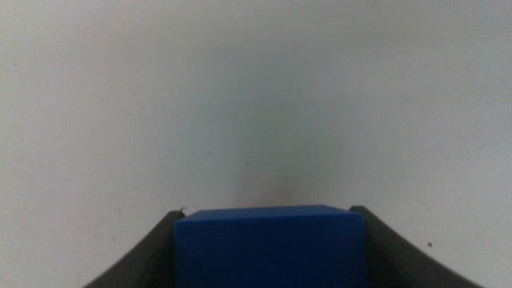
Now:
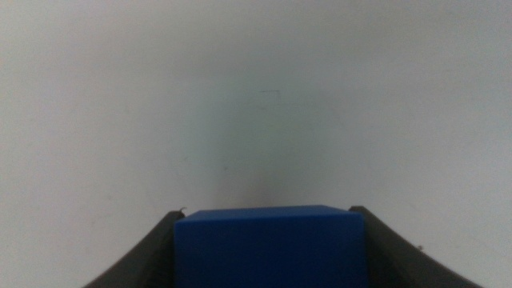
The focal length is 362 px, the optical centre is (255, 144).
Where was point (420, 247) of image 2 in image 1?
[429, 245]
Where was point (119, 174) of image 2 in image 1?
[145, 167]
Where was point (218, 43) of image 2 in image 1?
[241, 43]
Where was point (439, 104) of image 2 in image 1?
[452, 109]
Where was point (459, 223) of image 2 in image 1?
[467, 223]
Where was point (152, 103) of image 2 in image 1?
[177, 99]
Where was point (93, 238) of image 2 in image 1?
[120, 227]
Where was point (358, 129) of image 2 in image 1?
[374, 130]
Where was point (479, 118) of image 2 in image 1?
[489, 123]
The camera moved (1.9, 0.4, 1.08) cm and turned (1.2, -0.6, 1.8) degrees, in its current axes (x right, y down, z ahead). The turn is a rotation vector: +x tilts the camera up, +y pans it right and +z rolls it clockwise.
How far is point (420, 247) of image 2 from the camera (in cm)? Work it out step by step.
Same point in image 1: (429, 245)
Lens distortion: small
Without the rotation = (429, 245) rotated by (-1.2, 0.6, -1.8) degrees = (438, 248)
Parallax in x = 438 - 420 = 18 px
Pixels from centre = 438 - 255 = 183 px
Depth = (focal length · move right - pixels from centre · move ahead) / parallax = (362 · 1.9 - 183 · 1.08) / 18 = (687.8 - 197.64) / 18 = 490.16 / 18 = 27.2 cm
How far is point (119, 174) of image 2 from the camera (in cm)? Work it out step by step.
Same point in image 1: (145, 167)
Lens distortion: small
Without the rotation = (145, 167) rotated by (-1.2, 0.6, -1.8) degrees = (150, 178)
Parallax in x = 150 - 119 = 31 px
Pixels from centre = 150 - 255 = -105 px
Depth = (focal length · move right - pixels from centre · move ahead) / parallax = (362 · 1.9 - (-105) · 1.08) / 31 = (687.8 - (-113.4)) / 31 = 801.2 / 31 = 25.8 cm
